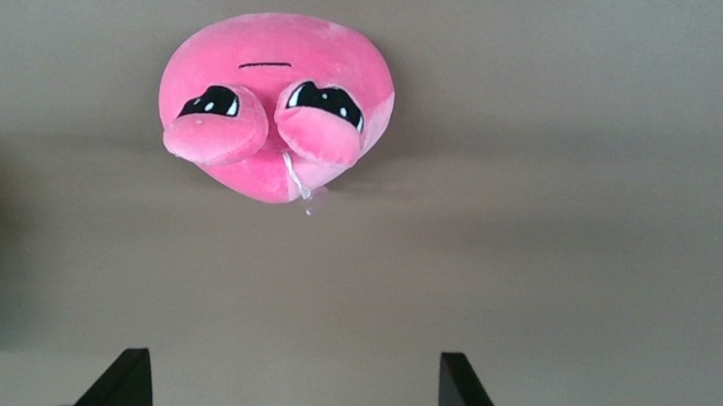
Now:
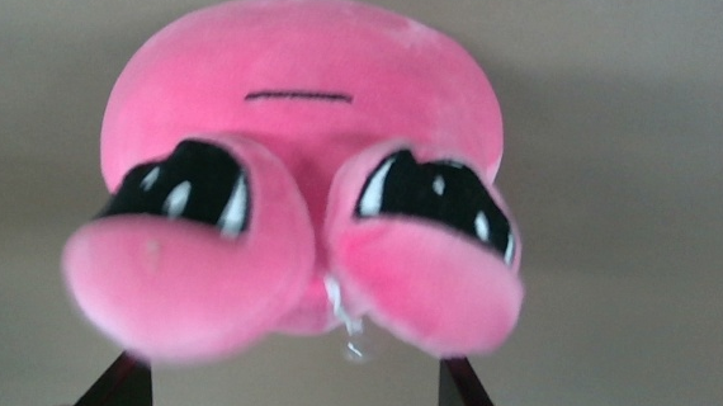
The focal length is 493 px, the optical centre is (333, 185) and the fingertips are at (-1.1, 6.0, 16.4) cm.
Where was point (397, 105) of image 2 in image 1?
[315, 67]
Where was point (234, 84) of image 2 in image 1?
[233, 61]
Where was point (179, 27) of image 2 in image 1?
[201, 34]
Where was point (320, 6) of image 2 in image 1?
[277, 19]
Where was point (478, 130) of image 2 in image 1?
[367, 81]
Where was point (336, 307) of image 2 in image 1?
[290, 172]
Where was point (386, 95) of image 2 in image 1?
[309, 63]
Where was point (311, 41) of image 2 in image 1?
[271, 37]
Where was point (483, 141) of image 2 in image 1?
[371, 88]
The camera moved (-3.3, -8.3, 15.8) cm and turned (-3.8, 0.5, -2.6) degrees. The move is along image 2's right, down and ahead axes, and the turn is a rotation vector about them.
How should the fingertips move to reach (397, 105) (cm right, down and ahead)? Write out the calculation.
In image 1: (315, 67)
Lens distortion: small
Corrected for the turn = (315, 67) rotated by (3.8, -0.5, 2.6) degrees = (317, 31)
Shift in x = 317 - 397 = -80 px
Pixels from centre = 317 - 333 = -16 px
Depth = (focal length * move right - pixels from centre * move ahead) / shift = (493 * (-3.3) - (-16) * 15.8) / (-80) = (-1626.9 - (-252.8)) / (-80) = -1374.1 / (-80) = 17.2 cm
Right of the camera = (x - centre x) * depth / focal length = (397 - 333) * 17.2 / 493 = 2.2 cm
Down from the camera = (y - centre y) * depth / focal length = (105 - 185) * 17.2 / 493 = -2.8 cm
Offset = (right, down, depth) - fingertips = (2.2, -2.8, 17.2) - (-1.1, 6.0, 16.4) = (3.3, -8.8, 0.8) cm
Between the fingers? no
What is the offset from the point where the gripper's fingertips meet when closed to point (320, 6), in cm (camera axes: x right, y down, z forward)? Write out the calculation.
In image 1: (277, 19)
Lens distortion: small
Corrected for the turn = (277, 19) rotated by (3.8, -0.5, 2.6) degrees = (280, -21)
Shift in x = 280 - 320 = -40 px
Pixels from centre = 280 - 333 = -53 px
Depth = (focal length * move right - pixels from centre * move ahead) / shift = (493 * (-3.3) - (-53) * 15.8) / (-40) = (-1626.9 - (-837.4)) / (-40) = -789.5 / (-40) = 19.7 cm
Right of the camera = (x - centre x) * depth / focal length = (320 - 333) * 19.7 / 493 = -0.5 cm
Down from the camera = (y - centre y) * depth / focal length = (6 - 185) * 19.7 / 493 = -7.2 cm
Offset = (right, down, depth) - fingertips = (-0.5, -7.2, 19.7) - (-1.1, 6.0, 16.4) = (0.6, -13.2, 3.3) cm
Between the fingers? no
